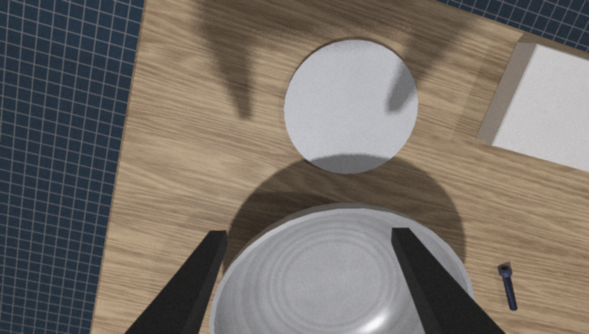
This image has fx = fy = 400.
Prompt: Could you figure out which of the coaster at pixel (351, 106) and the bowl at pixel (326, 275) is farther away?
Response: bowl

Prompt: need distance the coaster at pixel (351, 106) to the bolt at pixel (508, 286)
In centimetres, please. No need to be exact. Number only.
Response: 18

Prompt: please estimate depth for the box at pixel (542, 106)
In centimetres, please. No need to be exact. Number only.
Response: 24

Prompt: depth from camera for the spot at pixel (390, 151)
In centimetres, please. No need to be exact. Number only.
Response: 26

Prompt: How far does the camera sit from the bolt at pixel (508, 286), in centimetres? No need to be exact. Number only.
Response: 30

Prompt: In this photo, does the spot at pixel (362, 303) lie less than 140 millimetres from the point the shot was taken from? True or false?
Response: False.

